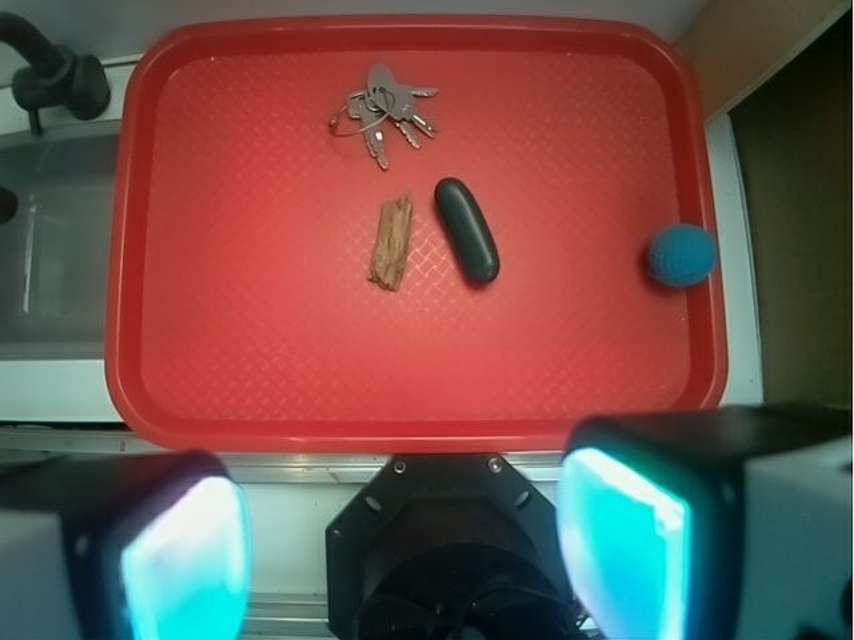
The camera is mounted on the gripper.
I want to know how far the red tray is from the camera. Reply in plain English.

The red tray is at a depth of 0.284 m.

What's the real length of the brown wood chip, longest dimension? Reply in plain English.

Taking its longest dimension, the brown wood chip measures about 0.062 m.

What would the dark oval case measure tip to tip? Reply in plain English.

The actual length of the dark oval case is close to 0.071 m.

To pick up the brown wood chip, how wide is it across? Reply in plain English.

The true width of the brown wood chip is 0.021 m.

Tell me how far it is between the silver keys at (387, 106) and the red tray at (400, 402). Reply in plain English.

The actual distance between the silver keys and the red tray is close to 0.200 m.

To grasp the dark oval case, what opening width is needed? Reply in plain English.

The dark oval case has a width of 0.025 m.

